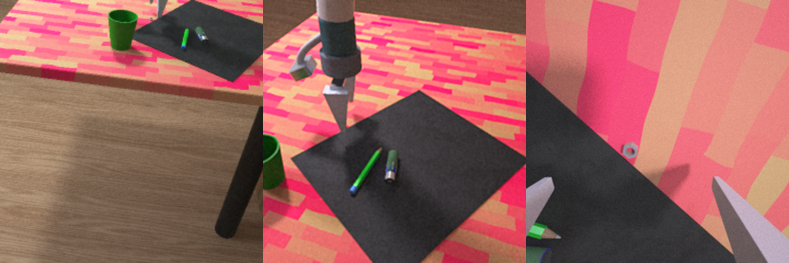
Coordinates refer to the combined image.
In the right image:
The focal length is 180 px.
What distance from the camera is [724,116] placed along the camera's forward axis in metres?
0.117

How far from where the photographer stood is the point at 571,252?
0.560 ft

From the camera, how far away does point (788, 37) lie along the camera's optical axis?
99mm

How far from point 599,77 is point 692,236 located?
0.485 ft

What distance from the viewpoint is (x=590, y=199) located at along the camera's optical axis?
0.476 feet

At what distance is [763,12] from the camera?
9.5 cm

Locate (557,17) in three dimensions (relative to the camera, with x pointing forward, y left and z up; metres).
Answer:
(0.099, 0.055, 0.062)

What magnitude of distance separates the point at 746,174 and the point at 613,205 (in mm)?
107

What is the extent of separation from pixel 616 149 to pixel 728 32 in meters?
0.100

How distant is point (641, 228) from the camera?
155 millimetres

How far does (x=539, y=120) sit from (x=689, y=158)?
106 mm

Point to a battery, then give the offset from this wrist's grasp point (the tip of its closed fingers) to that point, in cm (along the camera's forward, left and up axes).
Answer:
(532, 255), offset (4.8, 9.4, -7.8)

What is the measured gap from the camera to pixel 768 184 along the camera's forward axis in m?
0.136

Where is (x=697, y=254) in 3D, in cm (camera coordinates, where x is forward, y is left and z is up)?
(16.6, -3.6, -11.2)

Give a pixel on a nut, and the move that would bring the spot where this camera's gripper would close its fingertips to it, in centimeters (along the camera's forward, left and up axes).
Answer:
(629,153), offset (1.9, 0.5, 1.5)

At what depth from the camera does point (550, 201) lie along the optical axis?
0.147 meters
